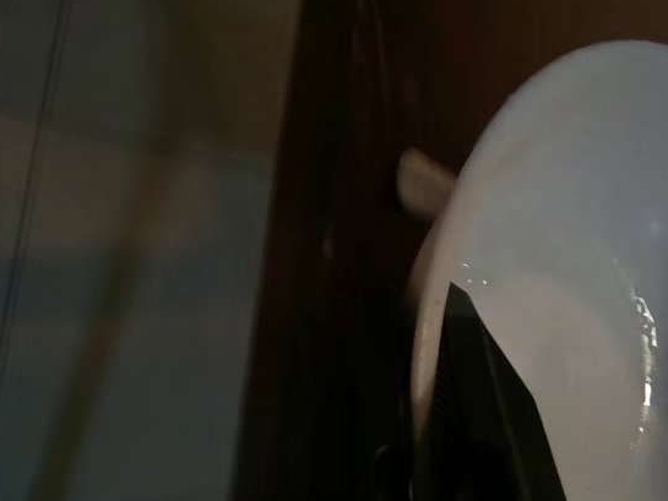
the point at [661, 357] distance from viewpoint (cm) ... 15.1
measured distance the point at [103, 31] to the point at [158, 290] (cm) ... 41.6
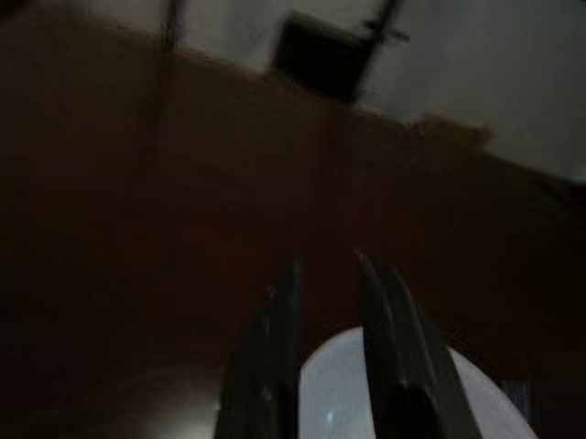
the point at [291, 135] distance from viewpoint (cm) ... 49.6
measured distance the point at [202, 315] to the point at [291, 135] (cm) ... 30.9
